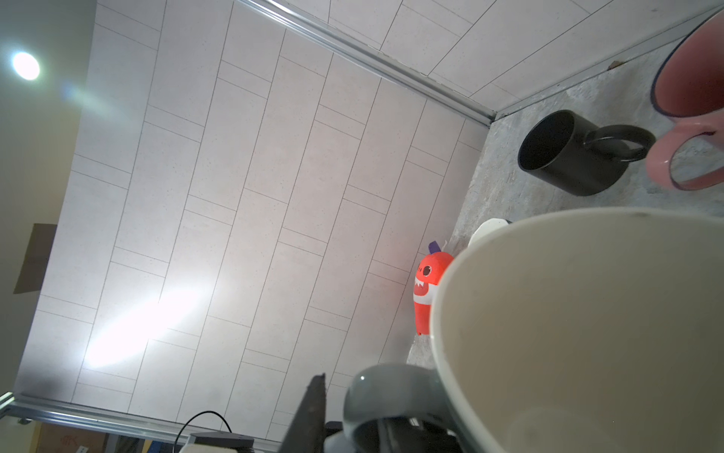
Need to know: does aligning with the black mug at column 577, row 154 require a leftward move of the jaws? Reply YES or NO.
NO
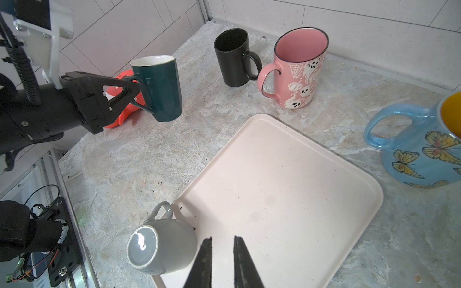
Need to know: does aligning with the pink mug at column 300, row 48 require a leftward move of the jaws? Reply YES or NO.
NO
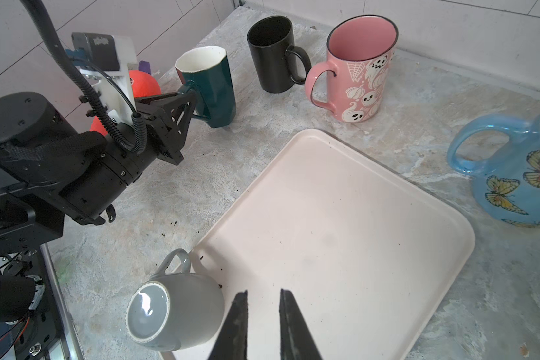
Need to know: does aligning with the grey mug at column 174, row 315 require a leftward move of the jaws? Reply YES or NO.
YES
